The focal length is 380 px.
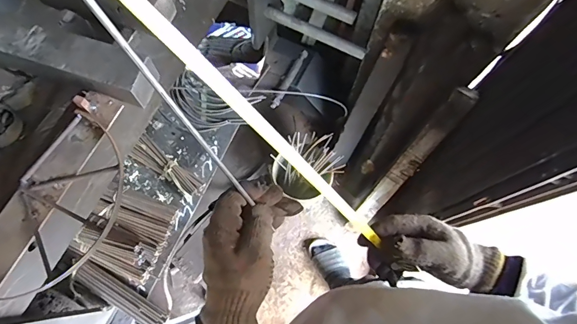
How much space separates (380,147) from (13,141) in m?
1.344

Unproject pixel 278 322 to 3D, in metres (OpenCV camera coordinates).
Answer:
(-0.036, 0.544, 1.285)

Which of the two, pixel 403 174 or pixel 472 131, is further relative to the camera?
pixel 403 174

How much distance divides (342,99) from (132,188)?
78.1cm

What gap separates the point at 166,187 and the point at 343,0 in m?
0.717

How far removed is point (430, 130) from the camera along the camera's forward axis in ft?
3.367

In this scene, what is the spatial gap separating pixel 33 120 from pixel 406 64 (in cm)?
136.9

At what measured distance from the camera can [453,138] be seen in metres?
1.025

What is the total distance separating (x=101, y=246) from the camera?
0.884m

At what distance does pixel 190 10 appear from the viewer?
0.619 metres

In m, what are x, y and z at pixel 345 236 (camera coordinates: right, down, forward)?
(0.197, 0.263, 1.343)

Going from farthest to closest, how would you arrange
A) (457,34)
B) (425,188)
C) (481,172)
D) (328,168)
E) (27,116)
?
1. (27,116)
2. (328,168)
3. (425,188)
4. (457,34)
5. (481,172)

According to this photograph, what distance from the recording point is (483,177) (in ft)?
2.640

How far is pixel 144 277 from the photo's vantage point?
2.951 ft

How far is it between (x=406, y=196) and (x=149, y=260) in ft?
2.462

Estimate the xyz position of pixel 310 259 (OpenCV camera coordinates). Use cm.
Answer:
(7.7, 34.2, 133.3)

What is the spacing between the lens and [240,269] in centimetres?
35.8

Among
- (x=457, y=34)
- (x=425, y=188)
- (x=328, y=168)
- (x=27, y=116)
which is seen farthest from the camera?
(x=27, y=116)

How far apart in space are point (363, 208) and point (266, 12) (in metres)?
0.700

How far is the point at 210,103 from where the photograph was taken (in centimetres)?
107.0

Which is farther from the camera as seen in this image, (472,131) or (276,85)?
(276,85)

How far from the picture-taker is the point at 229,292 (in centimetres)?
36.1
